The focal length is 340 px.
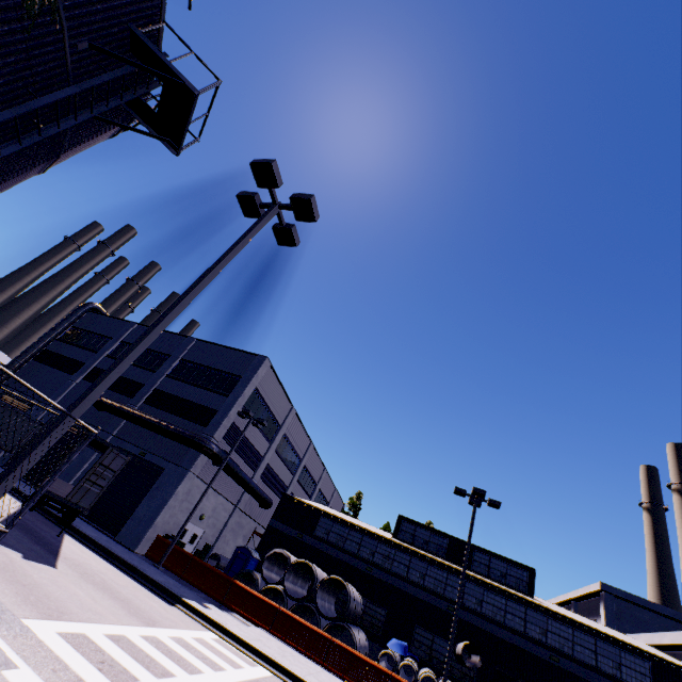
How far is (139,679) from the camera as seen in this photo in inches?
272

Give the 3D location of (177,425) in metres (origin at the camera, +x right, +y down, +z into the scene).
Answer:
(-12.23, 6.34, 25.50)

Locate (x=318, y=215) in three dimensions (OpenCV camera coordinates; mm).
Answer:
(-617, -3374, 9188)

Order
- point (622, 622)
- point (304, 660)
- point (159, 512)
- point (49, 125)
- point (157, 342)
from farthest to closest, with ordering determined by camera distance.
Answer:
point (622, 622)
point (157, 342)
point (159, 512)
point (304, 660)
point (49, 125)

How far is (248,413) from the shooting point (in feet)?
79.3

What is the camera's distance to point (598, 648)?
68.7ft

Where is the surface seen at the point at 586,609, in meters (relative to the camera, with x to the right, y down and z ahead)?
(30.19, 32.94, 41.91)

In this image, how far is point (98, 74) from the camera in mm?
8719

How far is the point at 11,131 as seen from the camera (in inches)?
311

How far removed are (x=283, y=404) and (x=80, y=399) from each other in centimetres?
2752

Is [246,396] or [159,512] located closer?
[159,512]

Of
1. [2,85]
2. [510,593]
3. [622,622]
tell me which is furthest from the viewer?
[622,622]

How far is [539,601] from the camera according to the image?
25406 millimetres

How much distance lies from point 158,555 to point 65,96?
74.3ft

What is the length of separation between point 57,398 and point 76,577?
24.4 metres

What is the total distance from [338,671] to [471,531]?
8.98 metres

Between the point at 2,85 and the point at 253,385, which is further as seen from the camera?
the point at 253,385

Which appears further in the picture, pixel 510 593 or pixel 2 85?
pixel 510 593

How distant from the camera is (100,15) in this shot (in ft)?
25.3

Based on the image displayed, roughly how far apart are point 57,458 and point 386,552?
22.7 metres

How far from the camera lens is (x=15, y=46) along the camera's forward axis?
6660 mm

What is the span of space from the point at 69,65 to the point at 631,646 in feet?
120

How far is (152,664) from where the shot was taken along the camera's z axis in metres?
7.86
